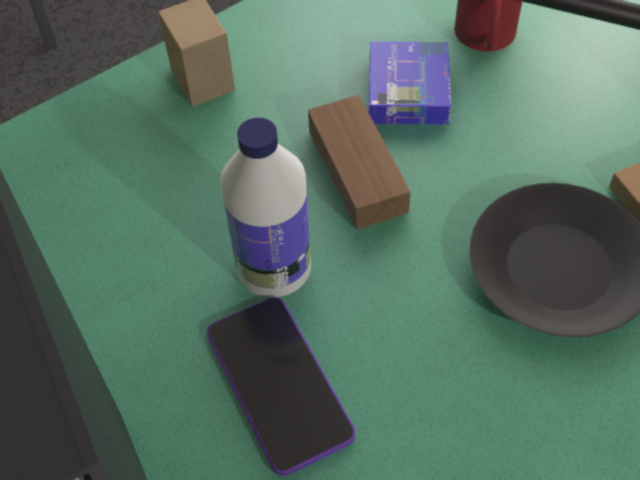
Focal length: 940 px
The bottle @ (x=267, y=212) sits 0.726 m from the camera.
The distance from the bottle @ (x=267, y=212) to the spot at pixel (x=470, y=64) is 0.364 m.
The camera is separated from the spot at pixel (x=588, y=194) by 0.860 m.
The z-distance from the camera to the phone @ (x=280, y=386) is 0.772 m.
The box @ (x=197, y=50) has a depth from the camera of 0.907 m.
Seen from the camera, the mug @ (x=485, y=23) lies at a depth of 0.963 m.
